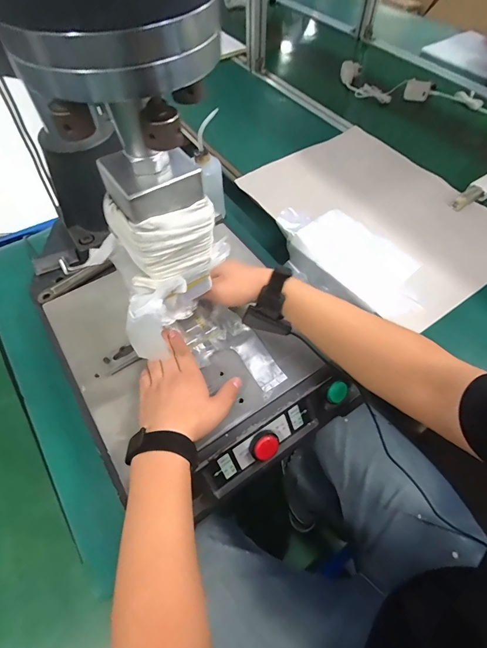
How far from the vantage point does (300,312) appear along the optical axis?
0.458m

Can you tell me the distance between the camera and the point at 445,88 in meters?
1.037

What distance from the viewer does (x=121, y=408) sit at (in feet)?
1.597

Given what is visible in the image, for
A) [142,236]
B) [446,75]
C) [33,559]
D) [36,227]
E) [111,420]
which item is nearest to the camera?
[142,236]

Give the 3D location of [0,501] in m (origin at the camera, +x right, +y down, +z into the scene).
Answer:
(-0.802, 0.586, 1.155)

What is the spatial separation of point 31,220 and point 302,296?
2.699 feet

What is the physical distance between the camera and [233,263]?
0.480 meters

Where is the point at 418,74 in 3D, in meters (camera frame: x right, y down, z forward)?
(0.560, -0.801, 1.121)

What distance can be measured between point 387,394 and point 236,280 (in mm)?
242

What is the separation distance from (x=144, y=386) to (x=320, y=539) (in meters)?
0.855

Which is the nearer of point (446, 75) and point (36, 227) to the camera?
point (36, 227)

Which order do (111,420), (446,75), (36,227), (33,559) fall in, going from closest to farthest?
(111,420) → (36,227) → (446,75) → (33,559)

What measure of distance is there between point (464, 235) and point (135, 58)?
700mm

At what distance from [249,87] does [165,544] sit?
120.3 cm

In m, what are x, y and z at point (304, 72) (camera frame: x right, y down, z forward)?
(0.195, -0.798, 1.110)

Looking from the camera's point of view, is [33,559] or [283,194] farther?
[33,559]

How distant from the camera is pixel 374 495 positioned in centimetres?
59.6

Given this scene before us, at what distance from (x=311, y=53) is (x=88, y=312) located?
3.455 feet

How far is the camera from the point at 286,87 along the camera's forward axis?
3.297 ft

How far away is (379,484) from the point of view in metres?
0.597

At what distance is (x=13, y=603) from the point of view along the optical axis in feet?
3.730

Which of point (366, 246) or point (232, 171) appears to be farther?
point (232, 171)

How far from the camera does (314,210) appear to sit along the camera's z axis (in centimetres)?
78.5
